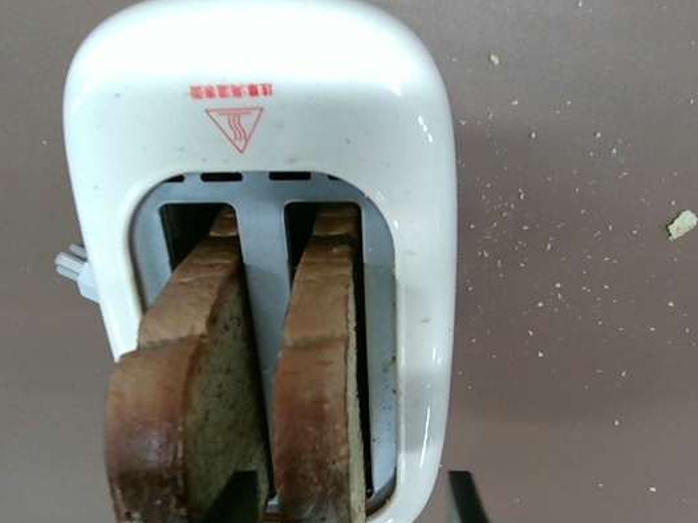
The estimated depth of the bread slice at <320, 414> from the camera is 12 cm.
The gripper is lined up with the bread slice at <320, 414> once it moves 0 cm left and 4 cm up.
